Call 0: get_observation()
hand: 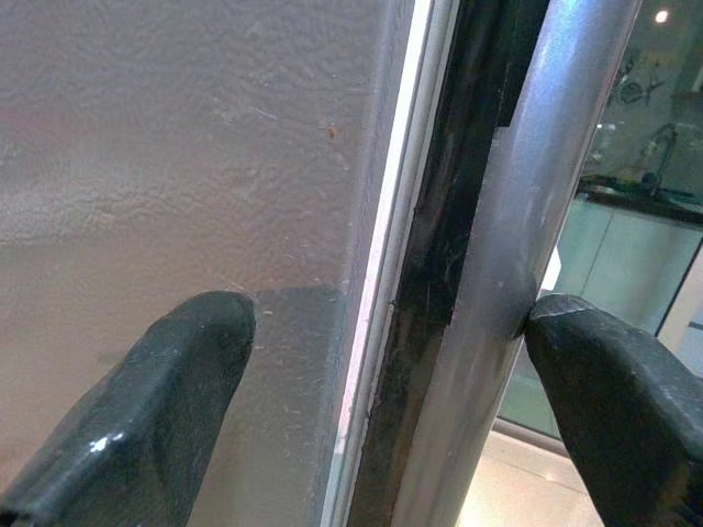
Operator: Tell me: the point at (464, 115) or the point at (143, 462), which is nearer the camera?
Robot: the point at (143, 462)
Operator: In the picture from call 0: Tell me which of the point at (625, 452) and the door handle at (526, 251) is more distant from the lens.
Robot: the door handle at (526, 251)
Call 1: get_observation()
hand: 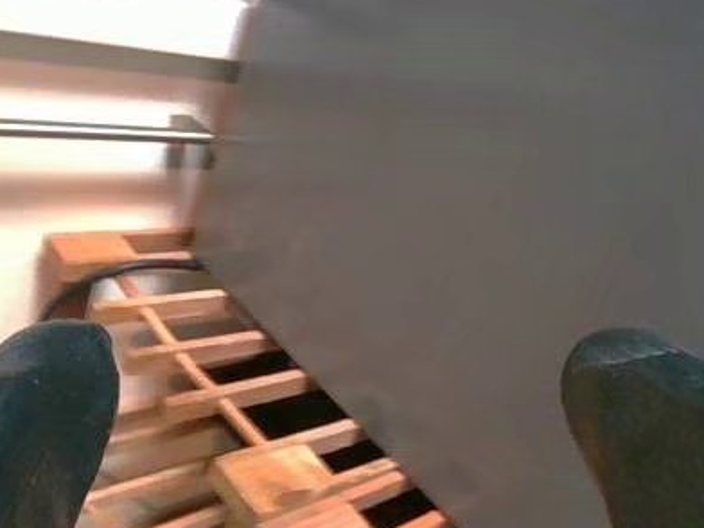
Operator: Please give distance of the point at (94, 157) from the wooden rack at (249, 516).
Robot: 24.8 centimeters
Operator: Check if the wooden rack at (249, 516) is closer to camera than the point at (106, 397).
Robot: no
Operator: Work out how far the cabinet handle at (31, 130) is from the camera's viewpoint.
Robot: 38.7 centimeters
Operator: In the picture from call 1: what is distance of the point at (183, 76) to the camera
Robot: 47.3 centimeters
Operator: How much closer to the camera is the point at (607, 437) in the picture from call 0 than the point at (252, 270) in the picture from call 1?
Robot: 39.8 centimeters
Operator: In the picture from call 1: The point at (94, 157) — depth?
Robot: 45.6 centimeters
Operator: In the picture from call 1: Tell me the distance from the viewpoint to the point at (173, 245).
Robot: 52.3 centimeters
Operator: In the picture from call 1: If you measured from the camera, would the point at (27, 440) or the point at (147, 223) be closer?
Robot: the point at (27, 440)
